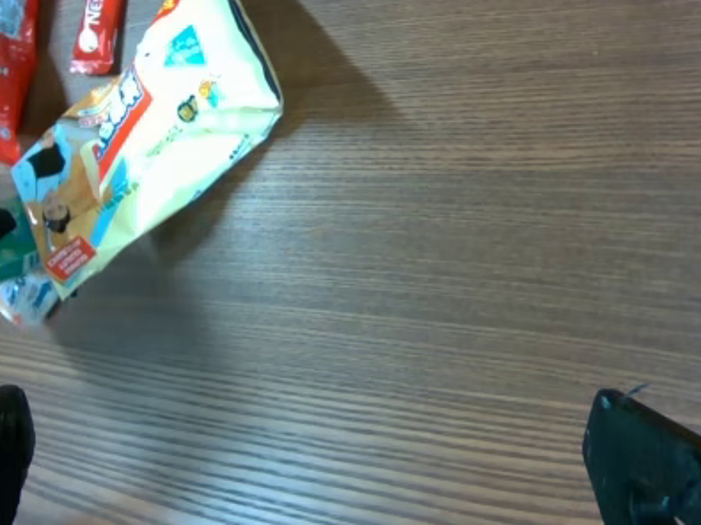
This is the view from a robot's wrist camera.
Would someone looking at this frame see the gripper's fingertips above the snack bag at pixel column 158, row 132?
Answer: No.
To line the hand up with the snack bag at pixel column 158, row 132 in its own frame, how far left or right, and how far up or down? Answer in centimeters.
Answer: The in-plane displacement from the gripper axis to the snack bag at pixel column 158, row 132 amounts to 8.7 centimeters left and 2.7 centimeters down.
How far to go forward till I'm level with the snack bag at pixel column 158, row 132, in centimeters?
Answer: The gripper's remaining advance to be level with the snack bag at pixel column 158, row 132 is 24.3 centimeters.
